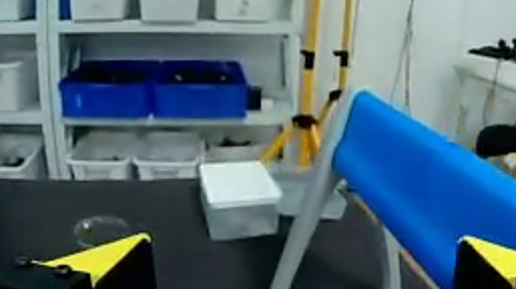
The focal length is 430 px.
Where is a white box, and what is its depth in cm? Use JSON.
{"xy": [239, 191], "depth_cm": 59.1}
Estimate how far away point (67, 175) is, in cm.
175.9
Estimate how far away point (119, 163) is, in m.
1.777
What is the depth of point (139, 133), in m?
2.089
